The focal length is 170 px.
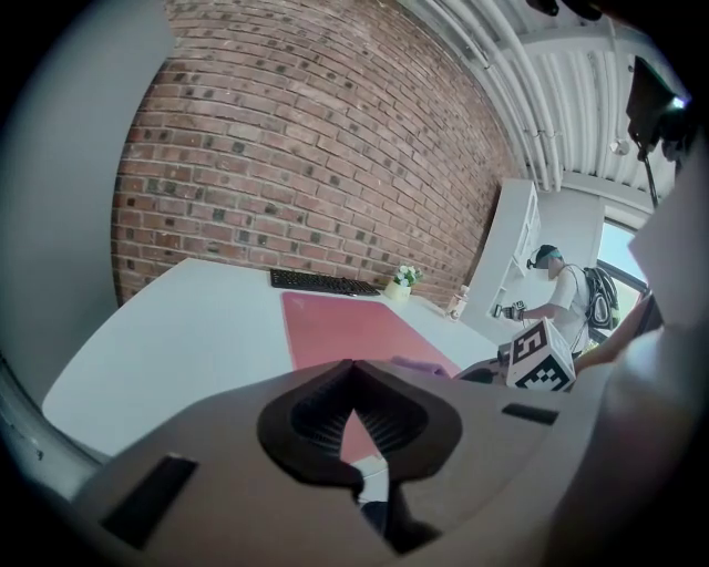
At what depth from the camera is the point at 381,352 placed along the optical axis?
356 millimetres

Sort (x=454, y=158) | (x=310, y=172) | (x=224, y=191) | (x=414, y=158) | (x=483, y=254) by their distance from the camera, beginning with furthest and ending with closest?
1. (x=483, y=254)
2. (x=454, y=158)
3. (x=414, y=158)
4. (x=310, y=172)
5. (x=224, y=191)

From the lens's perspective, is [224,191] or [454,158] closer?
[224,191]

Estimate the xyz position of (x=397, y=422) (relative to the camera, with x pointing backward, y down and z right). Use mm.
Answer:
(-61, 64, 20)

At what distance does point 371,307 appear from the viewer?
0.594m

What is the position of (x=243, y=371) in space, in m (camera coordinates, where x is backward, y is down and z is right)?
(-0.198, 0.132, -0.159)

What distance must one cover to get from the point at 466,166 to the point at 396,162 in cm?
64.5

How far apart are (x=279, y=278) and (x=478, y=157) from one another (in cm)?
150.6

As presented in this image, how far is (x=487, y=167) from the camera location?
97.1 centimetres

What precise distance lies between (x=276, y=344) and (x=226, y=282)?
0.280 metres

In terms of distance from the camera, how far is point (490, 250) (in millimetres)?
1154

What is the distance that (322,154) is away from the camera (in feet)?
1.732

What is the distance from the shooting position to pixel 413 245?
898mm

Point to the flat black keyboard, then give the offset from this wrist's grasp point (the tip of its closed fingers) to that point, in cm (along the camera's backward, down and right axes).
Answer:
(327, 285), offset (-49.9, -3.6, -10.3)

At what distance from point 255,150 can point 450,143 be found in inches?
40.62

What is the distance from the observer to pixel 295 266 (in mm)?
652

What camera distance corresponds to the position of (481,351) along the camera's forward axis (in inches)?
19.95

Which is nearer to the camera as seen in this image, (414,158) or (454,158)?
(414,158)
